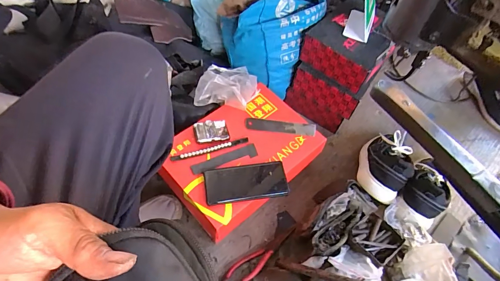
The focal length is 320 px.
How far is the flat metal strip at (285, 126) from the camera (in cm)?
69.7
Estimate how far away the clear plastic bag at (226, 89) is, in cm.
71.7
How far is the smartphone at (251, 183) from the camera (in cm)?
63.6
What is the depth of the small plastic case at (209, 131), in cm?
66.3
